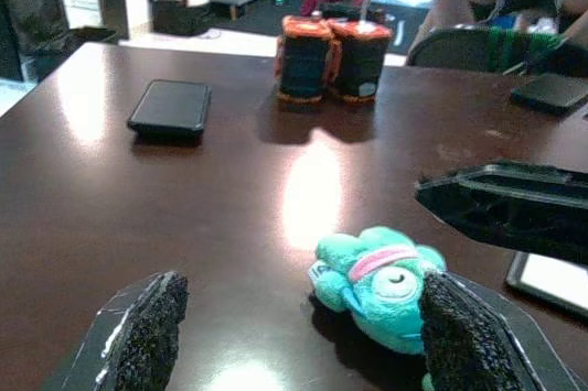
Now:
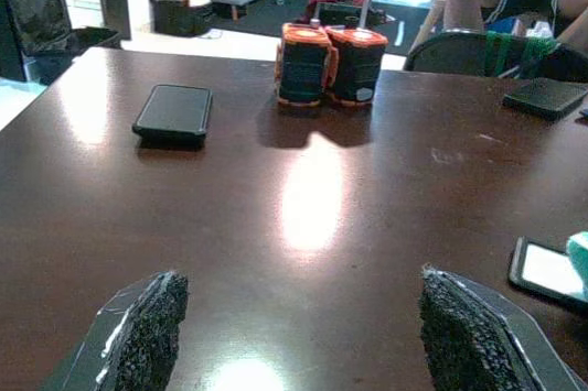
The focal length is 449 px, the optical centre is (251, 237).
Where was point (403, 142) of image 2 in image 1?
[408, 138]
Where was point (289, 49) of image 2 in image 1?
[290, 42]
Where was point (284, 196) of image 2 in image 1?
[285, 194]
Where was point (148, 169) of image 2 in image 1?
[143, 165]
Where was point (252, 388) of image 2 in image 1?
out of view
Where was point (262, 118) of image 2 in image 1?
[261, 114]
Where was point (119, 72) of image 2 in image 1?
[114, 67]
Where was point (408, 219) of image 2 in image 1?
[416, 218]
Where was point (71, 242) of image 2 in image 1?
[60, 243]
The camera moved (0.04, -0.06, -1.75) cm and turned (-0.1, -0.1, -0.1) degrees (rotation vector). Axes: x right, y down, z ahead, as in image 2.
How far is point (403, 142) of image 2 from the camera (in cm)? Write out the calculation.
In image 1: (408, 138)
Lens distortion: small
With the camera's turn undone = (408, 138) rotated by (0.1, 0.1, 0.1) degrees = (409, 137)
Shift in x = 409 - 403 = 6 px, too small to triangulate
Depth by eye ≈ 49.9 cm
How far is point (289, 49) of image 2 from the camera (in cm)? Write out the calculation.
In image 1: (290, 42)
Lens distortion: small
With the camera's turn undone = (290, 42) rotated by (0.1, 0.1, 0.1) degrees = (291, 41)
Shift in y = 41 - 49 = -8 px, too small to triangulate
Depth by eye ≈ 53.8 cm
